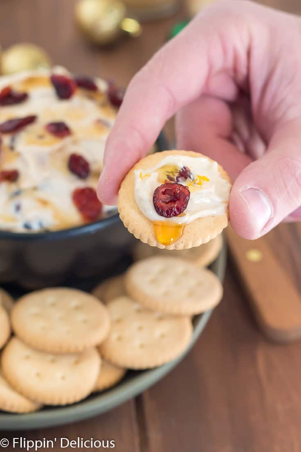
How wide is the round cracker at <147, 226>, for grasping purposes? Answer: 47 mm wide.
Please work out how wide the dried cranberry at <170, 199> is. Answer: Just about 15 mm.
